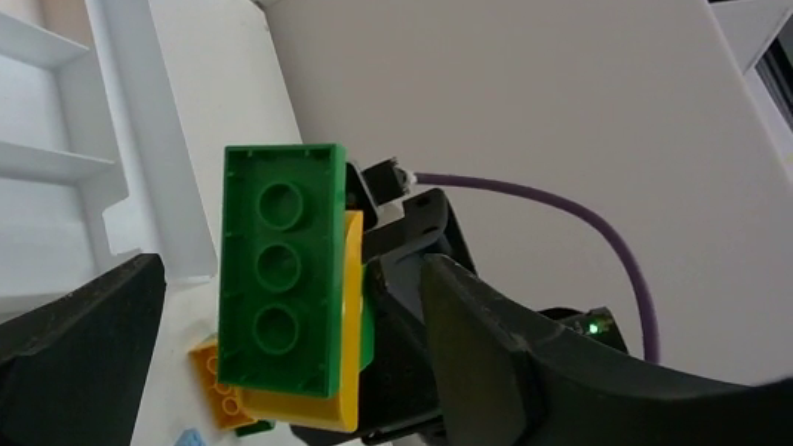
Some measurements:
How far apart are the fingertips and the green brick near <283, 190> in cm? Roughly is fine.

~2 centimeters

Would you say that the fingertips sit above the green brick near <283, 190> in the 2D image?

no

